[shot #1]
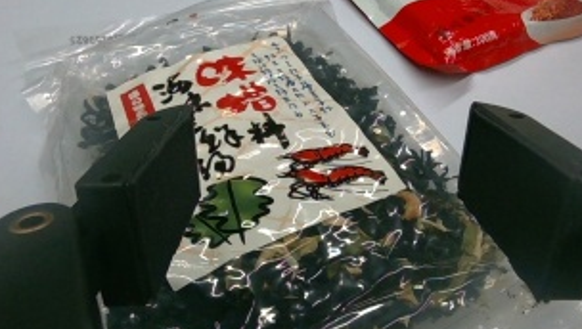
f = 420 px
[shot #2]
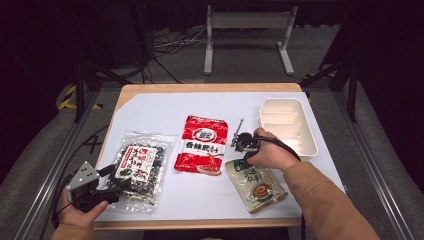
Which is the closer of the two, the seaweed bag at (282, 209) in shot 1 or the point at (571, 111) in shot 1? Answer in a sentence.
The seaweed bag at (282, 209) in shot 1 sits closer.
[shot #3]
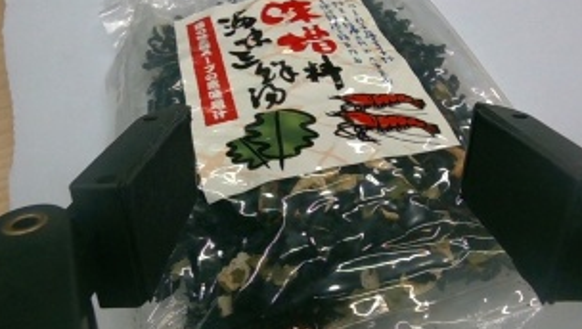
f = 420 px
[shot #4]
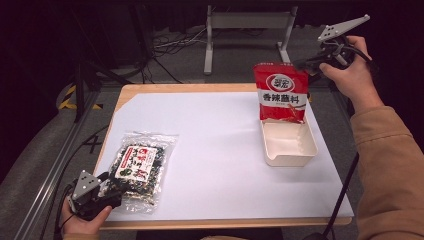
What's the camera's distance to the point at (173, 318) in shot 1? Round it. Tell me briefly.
Looks like 14 cm.
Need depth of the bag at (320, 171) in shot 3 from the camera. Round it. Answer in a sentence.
The camera is 15 cm from the bag at (320, 171) in shot 3.
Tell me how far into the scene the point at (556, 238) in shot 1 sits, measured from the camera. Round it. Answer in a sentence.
Its depth is about 8 cm.
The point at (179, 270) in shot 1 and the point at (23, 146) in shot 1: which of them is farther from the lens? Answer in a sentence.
The point at (23, 146) in shot 1 is further.
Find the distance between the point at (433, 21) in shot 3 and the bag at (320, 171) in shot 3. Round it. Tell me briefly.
About 12 cm, straight-line.
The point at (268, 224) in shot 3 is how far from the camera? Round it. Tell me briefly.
Somewhere near 14 cm.
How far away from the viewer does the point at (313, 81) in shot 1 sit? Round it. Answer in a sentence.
I'd estimate 22 cm.
